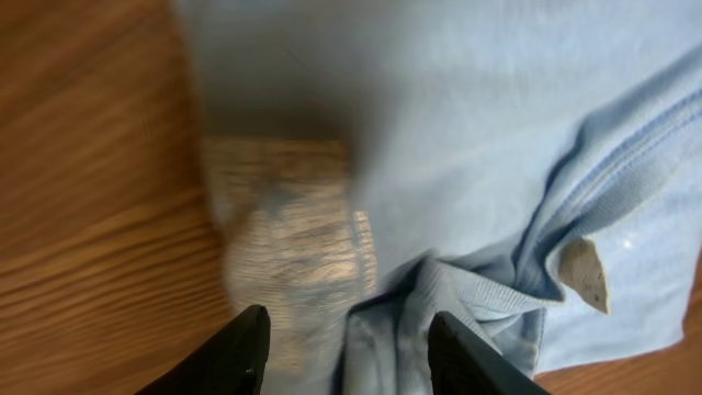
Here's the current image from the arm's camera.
> From the fingertips, how far forward (along the gripper axis) is the grey garment located at <472, 91>? Answer in a sentence.
The axial distance from the jaws to the grey garment located at <472, 91> is 5 centimetres.
> Estimate the vertical offset, in the end effector's frame, from the end-effector axis to the grey garment located at <472, 91>. Answer in a sentence.
From the hand camera's perspective, the grey garment located at <472, 91> is offset from the gripper centerline by 5 centimetres up.
> In which lateral direction, left or right, does the grey garment located at <472, 91> sit relative to the gripper? Answer in a sentence.
To grasp the grey garment located at <472, 91>, the jaws have to slide right.
